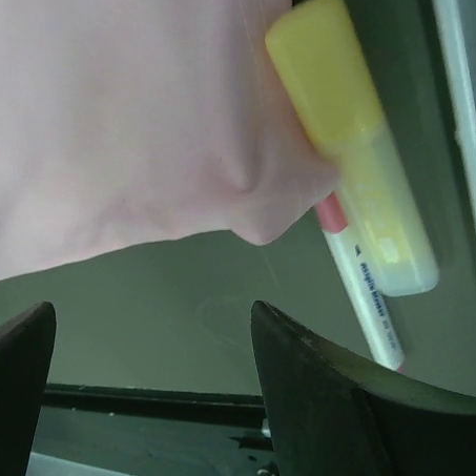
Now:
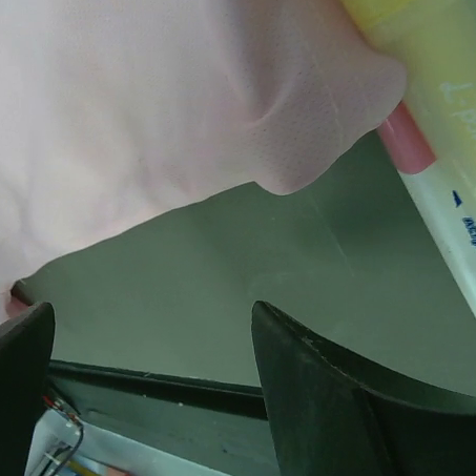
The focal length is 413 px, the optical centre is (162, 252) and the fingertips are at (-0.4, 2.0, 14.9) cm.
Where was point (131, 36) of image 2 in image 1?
[139, 111]
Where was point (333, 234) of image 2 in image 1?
[271, 268]
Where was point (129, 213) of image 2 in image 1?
[102, 242]
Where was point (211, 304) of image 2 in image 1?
[161, 321]
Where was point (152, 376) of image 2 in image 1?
[86, 389]
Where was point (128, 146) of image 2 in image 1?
[115, 189]
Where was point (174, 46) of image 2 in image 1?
[176, 126]
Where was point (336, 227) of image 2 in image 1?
[274, 264]
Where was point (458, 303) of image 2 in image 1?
[351, 319]
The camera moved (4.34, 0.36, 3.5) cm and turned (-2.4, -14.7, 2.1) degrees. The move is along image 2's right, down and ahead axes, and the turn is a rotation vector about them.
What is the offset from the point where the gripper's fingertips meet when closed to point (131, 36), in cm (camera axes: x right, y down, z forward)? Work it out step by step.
In image 1: (139, 111)
Lens distortion: small
Without the rotation = (139, 111) rotated by (2.4, 14.7, -2.1) degrees = (241, 88)
Shift in x = 241 - 131 = 110 px
Pixels from centre = 241 - 162 = 79 px
Depth = (focal length * move right - pixels from centre * move ahead) / shift = (413 * 4.34 - 79 * 3.5) / 110 = (1792.42 - 276.5) / 110 = 1515.92 / 110 = 13.8 cm
Right of the camera = (x - centre x) * depth / focal length = (131 - 162) * 13.8 / 413 = -1.0 cm
Down from the camera = (y - centre y) * depth / focal length = (36 - 252) * 13.8 / 413 = -7.2 cm
Offset = (right, down, depth) - fingertips = (-1.0, -7.2, 13.8) - (-0.4, 2.0, 14.9) = (-0.6, -9.2, -1.1) cm
Between the fingers? no
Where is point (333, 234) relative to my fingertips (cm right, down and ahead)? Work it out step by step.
In image 1: (271, 268)
Lens distortion: small
Without the rotation = (271, 268) rotated by (2.4, 14.7, -2.1) degrees = (396, 245)
Shift in x = 396 - 333 = 63 px
Pixels from centre = 396 - 162 = 234 px
Depth = (focal length * move right - pixels from centre * move ahead) / shift = (413 * 4.34 - 234 * 3.5) / 63 = (1792.42 - 819) / 63 = 973.42 / 63 = 15.5 cm
Right of the camera = (x - centre x) * depth / focal length = (333 - 162) * 15.5 / 413 = 6.4 cm
Down from the camera = (y - centre y) * depth / focal length = (234 - 252) * 15.5 / 413 = -0.7 cm
Offset = (right, down, depth) - fingertips = (6.4, -0.7, 15.5) - (-0.4, 2.0, 14.9) = (6.8, -2.7, 0.6) cm
Between the fingers? no
